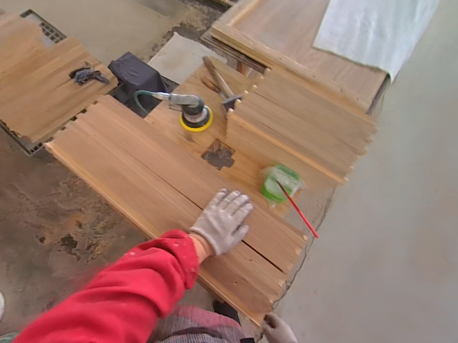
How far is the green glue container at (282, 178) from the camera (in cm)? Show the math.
Edges: (262, 184), (301, 184)
True size ≈ 11.6 cm
Size in pixels = 301 - 262 = 39 px
Focal length ≈ 200 px
Distance from the camera = focal length × true size / size in pixels = 200 × 11.6 / 39 = 59.5 cm
